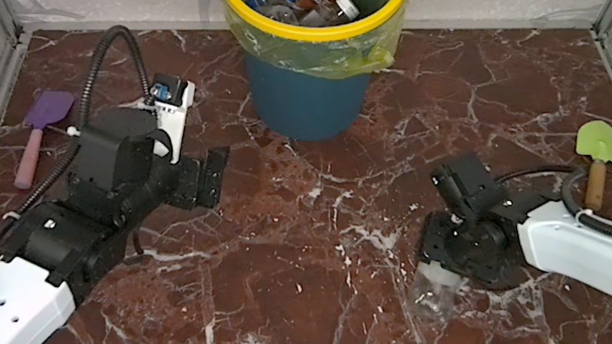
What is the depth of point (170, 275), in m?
0.92
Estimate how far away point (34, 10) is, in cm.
125.4
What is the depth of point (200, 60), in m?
1.19
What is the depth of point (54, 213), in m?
0.55
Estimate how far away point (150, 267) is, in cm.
92.3
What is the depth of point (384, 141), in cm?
106.9
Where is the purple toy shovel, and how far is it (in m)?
(46, 107), 1.093 m
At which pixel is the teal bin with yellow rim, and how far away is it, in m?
(313, 19), 0.998 m
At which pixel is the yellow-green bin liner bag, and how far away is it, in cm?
(321, 13), 99.2 cm
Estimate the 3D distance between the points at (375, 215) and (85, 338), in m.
0.46
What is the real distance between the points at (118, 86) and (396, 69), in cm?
51.8
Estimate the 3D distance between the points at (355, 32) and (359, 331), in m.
0.41
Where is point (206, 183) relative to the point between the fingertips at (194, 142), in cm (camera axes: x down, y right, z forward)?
3.7, 2.6, -8.4
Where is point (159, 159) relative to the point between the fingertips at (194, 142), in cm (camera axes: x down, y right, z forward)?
0.7, -2.1, -11.2
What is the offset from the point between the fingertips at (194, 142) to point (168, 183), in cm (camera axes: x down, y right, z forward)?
3.2, -1.1, -11.8
